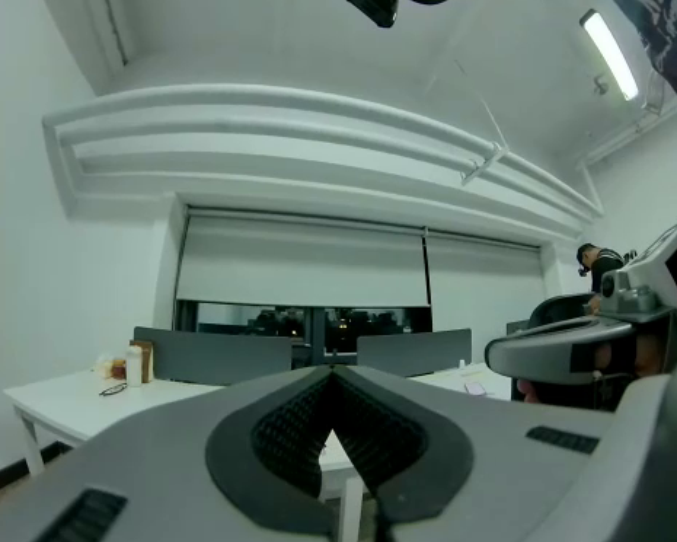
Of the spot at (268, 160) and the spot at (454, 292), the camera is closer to the spot at (268, 160).
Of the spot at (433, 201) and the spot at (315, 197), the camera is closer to the spot at (315, 197).
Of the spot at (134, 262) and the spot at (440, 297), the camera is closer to the spot at (134, 262).
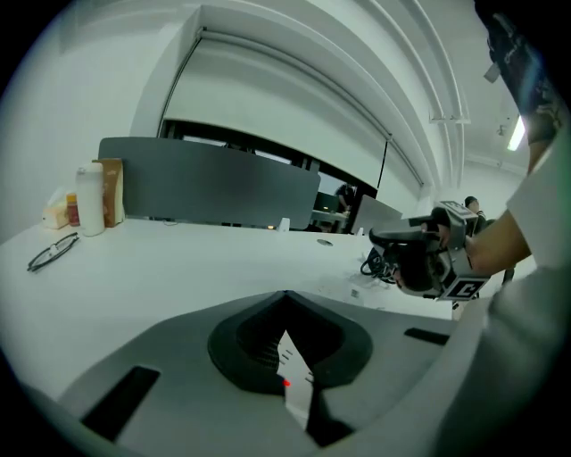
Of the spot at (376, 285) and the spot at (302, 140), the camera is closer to the spot at (376, 285).
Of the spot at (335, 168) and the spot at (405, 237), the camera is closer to the spot at (405, 237).
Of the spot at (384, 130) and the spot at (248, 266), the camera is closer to the spot at (248, 266).
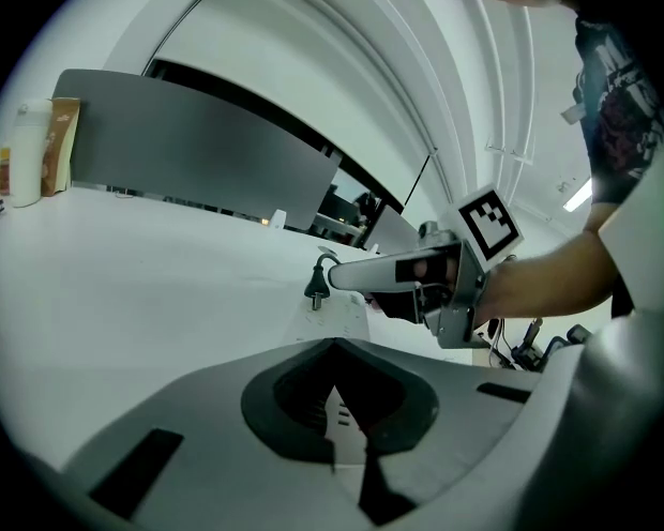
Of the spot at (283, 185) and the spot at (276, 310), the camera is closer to the spot at (276, 310).
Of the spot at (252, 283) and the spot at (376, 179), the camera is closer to the spot at (252, 283).
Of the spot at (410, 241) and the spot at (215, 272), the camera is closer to the spot at (215, 272).
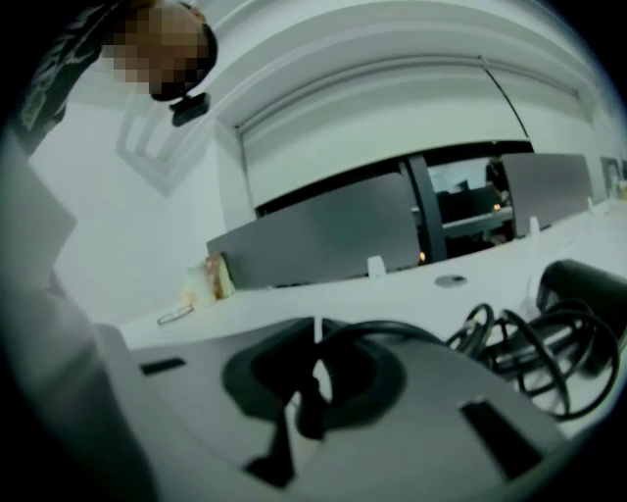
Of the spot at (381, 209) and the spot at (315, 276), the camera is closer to the spot at (381, 209).
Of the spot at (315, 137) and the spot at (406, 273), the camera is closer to the spot at (406, 273).
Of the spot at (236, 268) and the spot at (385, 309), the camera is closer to the spot at (385, 309).
